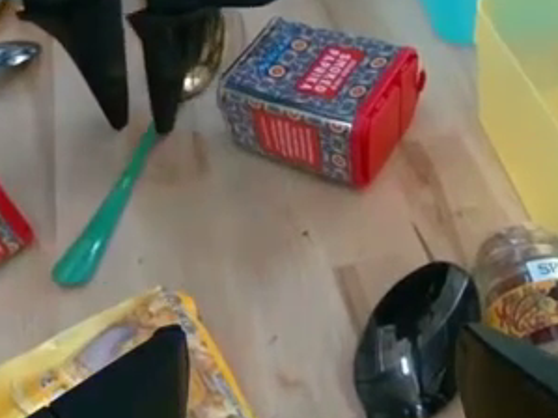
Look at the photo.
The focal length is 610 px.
A grasp on the red box at (320, 83) requires a jaw opening of about 9.3 cm.
